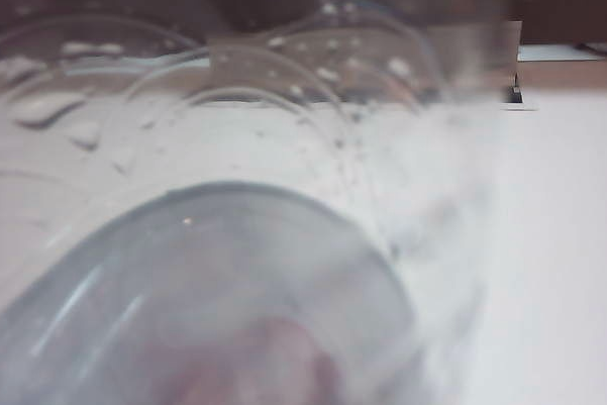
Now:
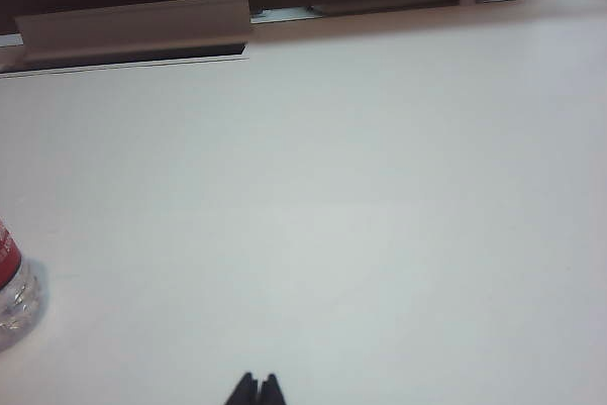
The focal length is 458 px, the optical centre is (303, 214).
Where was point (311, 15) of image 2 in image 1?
[589, 56]
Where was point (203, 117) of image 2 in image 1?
[529, 207]
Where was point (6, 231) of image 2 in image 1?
out of view
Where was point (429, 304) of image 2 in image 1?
out of view
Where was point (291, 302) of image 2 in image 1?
out of view
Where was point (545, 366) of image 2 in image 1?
out of view
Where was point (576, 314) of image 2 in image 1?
out of view
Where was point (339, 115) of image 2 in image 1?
out of view
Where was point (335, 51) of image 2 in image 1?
out of view
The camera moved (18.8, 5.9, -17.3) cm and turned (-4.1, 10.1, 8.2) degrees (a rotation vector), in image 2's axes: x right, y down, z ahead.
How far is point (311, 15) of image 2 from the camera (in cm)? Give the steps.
Match in image 1: (589, 56)
Lens distortion: small
Without the rotation = (589, 56) rotated by (4.1, -10.1, -8.2) degrees = (468, 2)
Parallax in x = 468 - 311 = 157 px
Pixels from centre = 468 - 303 = 165 px
Depth = (focal length · move right - pixels from centre · move ahead) / parallax = (458 · 18.8 - 165 · (-17.3)) / 157 = (8610.4 - (-2854.5)) / 157 = 11464.9 / 157 = 73.0 cm
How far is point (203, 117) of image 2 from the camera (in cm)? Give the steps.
Match in image 1: (529, 207)
Lens distortion: small
Without the rotation = (529, 207) rotated by (4.1, -10.1, -8.2) degrees = (432, 151)
Parallax in x = 432 - 203 = 229 px
Pixels from centre = 432 - 303 = 129 px
Depth = (focal length · move right - pixels from centre · move ahead) / parallax = (458 · 18.8 - 129 · (-17.3)) / 229 = (8610.4 - (-2231.7)) / 229 = 10842.1 / 229 = 47.3 cm
